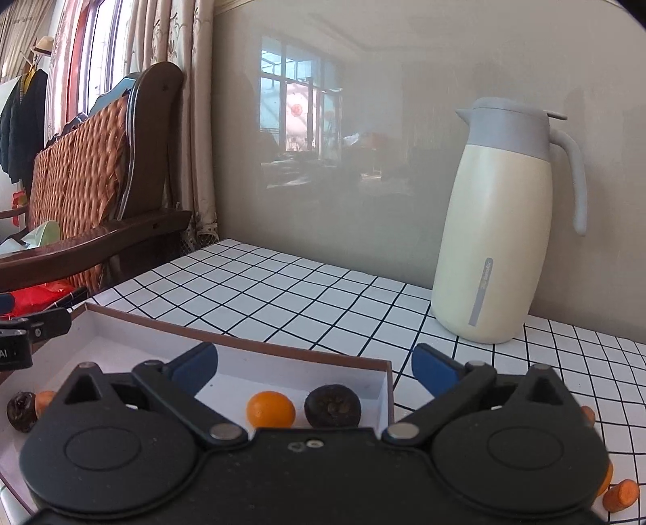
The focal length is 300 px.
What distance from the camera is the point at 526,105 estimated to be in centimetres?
21.1

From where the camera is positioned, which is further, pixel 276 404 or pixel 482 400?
pixel 276 404

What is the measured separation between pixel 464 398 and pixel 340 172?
46.3 cm

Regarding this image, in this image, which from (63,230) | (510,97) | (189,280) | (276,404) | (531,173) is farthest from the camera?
(63,230)

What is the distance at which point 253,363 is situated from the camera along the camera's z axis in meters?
0.244

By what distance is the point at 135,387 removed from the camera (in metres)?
0.072

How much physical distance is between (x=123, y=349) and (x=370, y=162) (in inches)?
17.01

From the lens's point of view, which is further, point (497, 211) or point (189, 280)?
point (189, 280)

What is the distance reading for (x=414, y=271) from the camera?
472 mm

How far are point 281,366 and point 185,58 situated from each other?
2.153 feet

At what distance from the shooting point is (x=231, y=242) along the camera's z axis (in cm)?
60.3

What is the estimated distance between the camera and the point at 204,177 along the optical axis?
1.962 feet

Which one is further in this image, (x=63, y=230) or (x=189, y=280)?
(x=63, y=230)

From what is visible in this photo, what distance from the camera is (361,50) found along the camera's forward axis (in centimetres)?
38.4

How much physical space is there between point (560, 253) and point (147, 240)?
72.5 centimetres

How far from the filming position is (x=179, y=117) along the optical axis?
54.2 centimetres

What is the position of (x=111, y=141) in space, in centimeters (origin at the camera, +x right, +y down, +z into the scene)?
(-44.3, -29.1, 49.7)

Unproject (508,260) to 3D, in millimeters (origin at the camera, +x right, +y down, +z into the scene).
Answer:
(198, -15, 265)

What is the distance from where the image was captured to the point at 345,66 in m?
0.408

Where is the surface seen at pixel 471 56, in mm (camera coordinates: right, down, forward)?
(225, -315, 306)

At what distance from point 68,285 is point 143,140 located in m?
0.449

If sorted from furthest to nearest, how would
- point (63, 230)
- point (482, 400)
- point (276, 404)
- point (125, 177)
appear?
point (63, 230) → point (125, 177) → point (276, 404) → point (482, 400)

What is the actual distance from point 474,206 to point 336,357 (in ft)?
0.677
